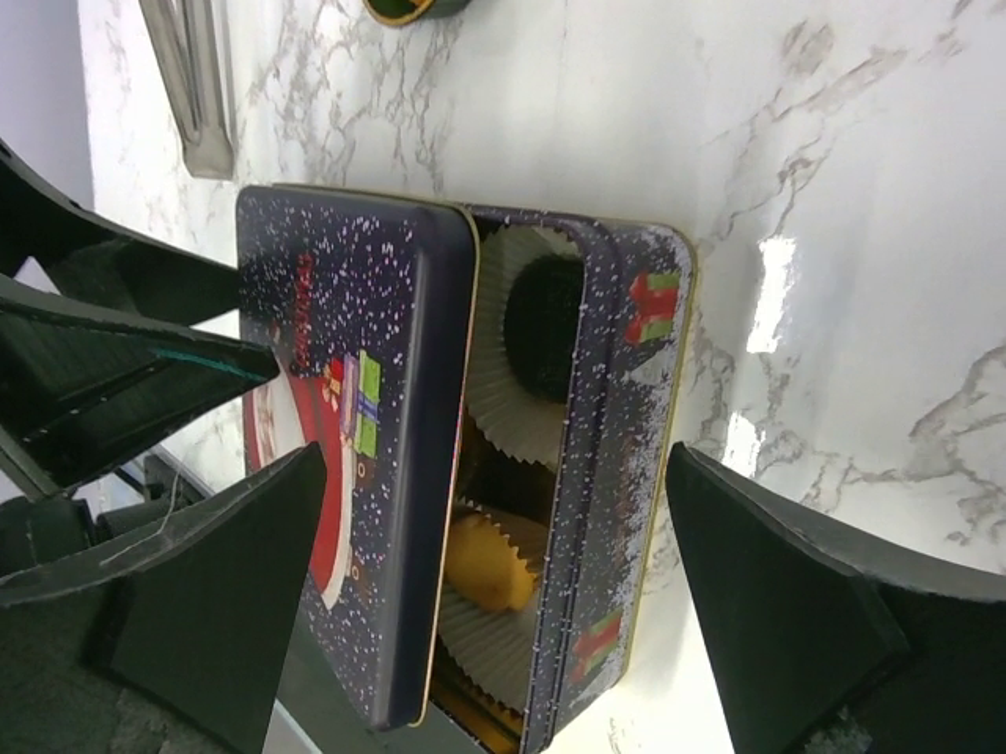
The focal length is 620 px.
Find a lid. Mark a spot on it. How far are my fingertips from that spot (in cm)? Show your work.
Where the fingertips would meet: at (492, 464), depth ≈ 14.9 cm
Lid: at (357, 281), depth ≈ 18.4 cm
Ahead = object depth - fingertip depth = 18.4 - 14.9 = 3.5 cm
Right of the fingertips ≈ -4.1 cm
Down from the fingertips ≈ -5.0 cm
Straight-line distance = √(ahead² + right² + down²) = √(3.5² + (-4.1)² + (-5.0)²) = 7.4 cm
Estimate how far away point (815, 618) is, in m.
0.08
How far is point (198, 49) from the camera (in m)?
0.37
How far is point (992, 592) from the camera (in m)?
0.06
